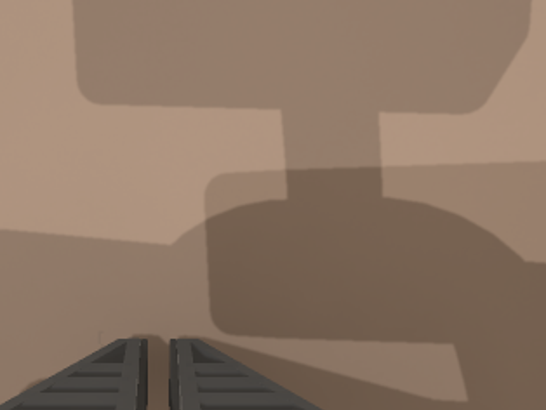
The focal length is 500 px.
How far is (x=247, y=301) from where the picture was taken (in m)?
0.093

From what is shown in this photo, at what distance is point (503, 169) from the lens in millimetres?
91

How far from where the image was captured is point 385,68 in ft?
0.296

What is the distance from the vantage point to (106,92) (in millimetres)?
90

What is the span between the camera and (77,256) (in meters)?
0.092

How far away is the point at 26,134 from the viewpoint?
9.1cm
